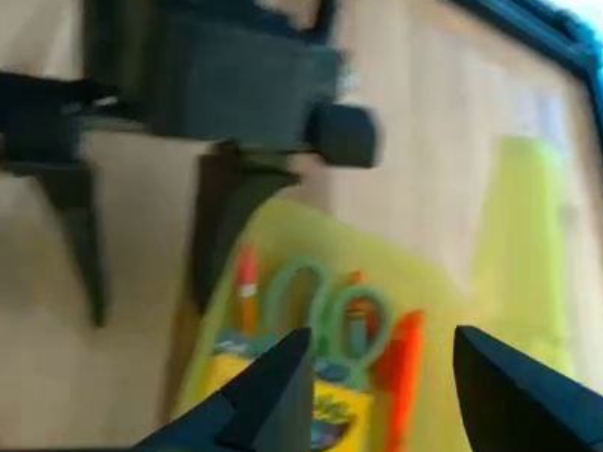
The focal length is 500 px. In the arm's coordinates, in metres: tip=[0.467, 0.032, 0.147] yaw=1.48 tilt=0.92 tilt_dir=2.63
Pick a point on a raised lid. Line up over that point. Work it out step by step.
Raised lid: pixel (525, 277)
Where the gripper would land: (207, 430)
Gap right in the picture ≈ 0.240 m
Gap up in the picture ≈ 0.133 m
Picture right, in the arm's axes = (cos(yaw), sin(yaw)) = (cos(1.48), sin(1.48)) = (0.091, 0.996)
Picture up, in the arm's axes = (-sin(yaw), cos(yaw)) = (-0.996, 0.091)
Move = gap right × picture right + gap up × picture up = 0.240 × (0.091, 0.996) + 0.133 × (-0.996, 0.091) = (-0.111, 0.251) m
Goal = tip + move = (0.467, 0.032) + (-0.111, 0.251) = (0.356, 0.283) m
Distance to move = √((-0.111)² + 0.251²) = 0.274 m
Already lined up (within 0.02 m)? 0.274 ≥ 0.02, so no
